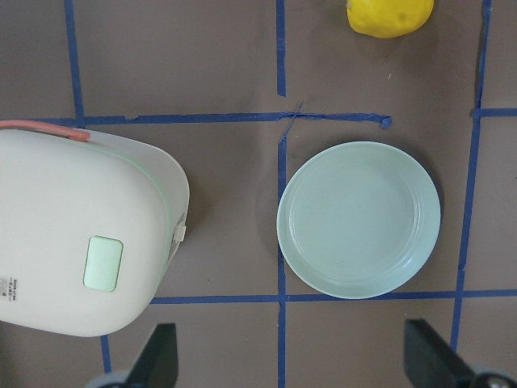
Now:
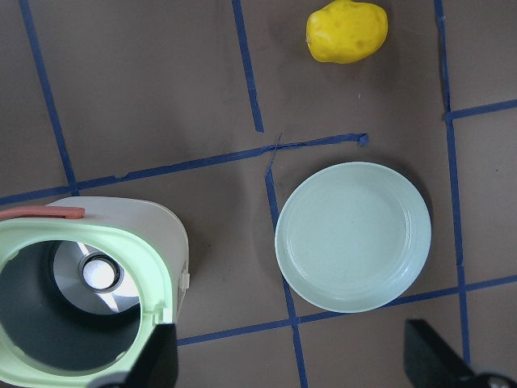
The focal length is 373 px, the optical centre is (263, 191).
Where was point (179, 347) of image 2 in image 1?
[162, 305]
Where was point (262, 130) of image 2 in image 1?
[283, 94]
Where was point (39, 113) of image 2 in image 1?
[57, 38]
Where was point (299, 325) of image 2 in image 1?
[286, 303]
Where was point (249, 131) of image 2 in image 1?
[270, 93]
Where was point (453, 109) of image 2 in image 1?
[483, 106]
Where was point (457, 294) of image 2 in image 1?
[453, 299]
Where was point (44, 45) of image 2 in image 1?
out of view
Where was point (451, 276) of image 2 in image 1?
[451, 280]
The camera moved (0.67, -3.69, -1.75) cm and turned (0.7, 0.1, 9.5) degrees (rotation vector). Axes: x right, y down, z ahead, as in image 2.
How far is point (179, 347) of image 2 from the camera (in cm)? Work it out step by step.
In image 1: (162, 305)
Lens distortion: small
With the camera's turn undone = (162, 305) rotated by (-0.7, -0.1, -9.5) degrees = (182, 325)
Disparity in y = 325 - 347 = -22 px
Pixels from centre = 325 - 191 = 134 px
Depth = (focal length * move down - pixels from centre * move ahead) / disparity = (373 * (-3.69) - 134 * (-1.75)) / (-22) = (-1376.37 - (-234.5)) / (-22) = -1141.87 / (-22) = 51.9 cm
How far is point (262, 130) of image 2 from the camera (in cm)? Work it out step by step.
In image 1: (283, 94)
Lens distortion: small
With the camera's turn undone = (283, 94) rotated by (-0.7, -0.1, -9.5) degrees = (266, 97)
Disparity in y = 97 - 130 = -33 px
Pixels from centre = 97 - 191 = -94 px
Depth = (focal length * move down - pixels from centre * move ahead) / disparity = (373 * (-3.69) - (-94) * (-1.75)) / (-33) = (-1376.37 - 164.5) / (-33) = -1540.87 / (-33) = 46.7 cm
